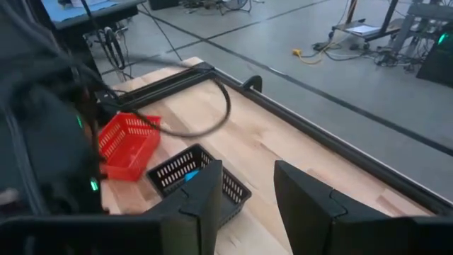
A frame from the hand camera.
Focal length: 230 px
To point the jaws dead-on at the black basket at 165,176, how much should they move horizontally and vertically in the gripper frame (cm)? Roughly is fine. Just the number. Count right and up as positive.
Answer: [-12, -18]
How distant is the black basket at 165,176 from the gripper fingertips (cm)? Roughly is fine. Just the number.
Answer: 35
